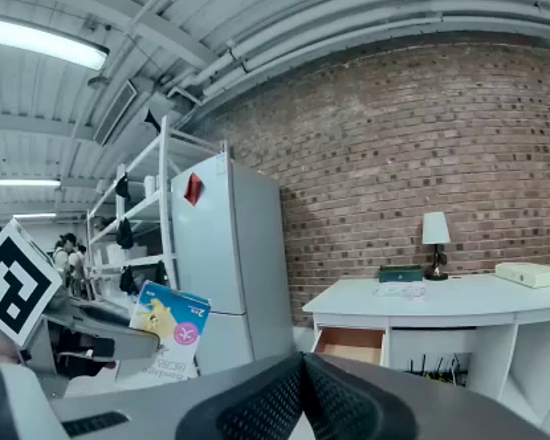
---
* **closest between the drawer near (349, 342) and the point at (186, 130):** the drawer near (349, 342)
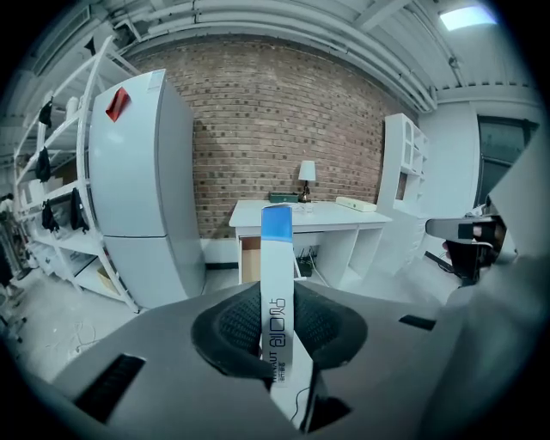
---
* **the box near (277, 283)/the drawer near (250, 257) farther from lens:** the drawer
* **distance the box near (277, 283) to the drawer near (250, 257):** 78 cm
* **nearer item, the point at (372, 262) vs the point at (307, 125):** the point at (307, 125)
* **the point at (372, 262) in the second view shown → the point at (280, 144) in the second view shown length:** 195 cm
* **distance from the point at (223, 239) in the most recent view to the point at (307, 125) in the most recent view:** 147 cm
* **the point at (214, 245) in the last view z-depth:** 129 cm
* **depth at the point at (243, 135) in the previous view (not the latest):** 195 cm
